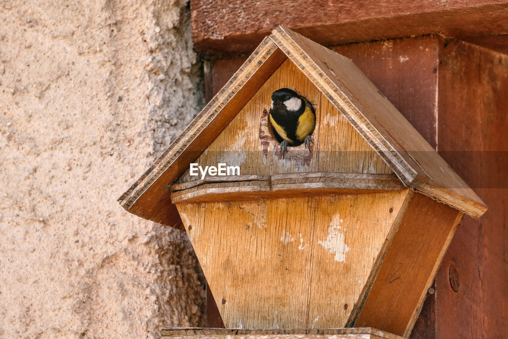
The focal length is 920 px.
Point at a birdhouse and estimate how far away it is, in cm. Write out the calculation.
Pixel: (306, 197)
Edges: (182, 133), (439, 263)
Size in pixels = sqrt((439 - 182)^2 + (263 - 133)^2) = 288 px
Real size ≈ 22.1 cm
Depth = focal length * real size / size in pixels = 920 * 22.1 / 288 = 70.6 cm
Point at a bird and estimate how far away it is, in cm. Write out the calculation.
Pixel: (291, 119)
Edges: (284, 88), (297, 145)
Size in pixels = sqrt((297 - 284)^2 + (145 - 88)^2) = 58 px
Real size ≈ 4.6 cm
Depth = focal length * real size / size in pixels = 920 * 4.6 / 58 = 73.0 cm
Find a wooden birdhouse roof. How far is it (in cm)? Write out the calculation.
Pixel: (339, 94)
Edges: (172, 143), (413, 128)
Size in pixels = sqrt((413 - 172)^2 + (143 - 128)^2) = 241 px
Real size ≈ 18.5 cm
Depth = focal length * real size / size in pixels = 920 * 18.5 / 241 = 70.6 cm
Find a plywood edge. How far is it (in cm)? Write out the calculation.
Pixel: (285, 186)
Edges: (171, 194), (401, 182)
Size in pixels = sqrt((401 - 171)^2 + (194 - 182)^2) = 230 px
Real size ≈ 16.8 cm
Depth = focal length * real size / size in pixels = 920 * 16.8 / 230 = 67.2 cm
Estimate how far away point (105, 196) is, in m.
0.816
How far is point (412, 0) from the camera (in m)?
0.754
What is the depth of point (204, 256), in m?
0.732
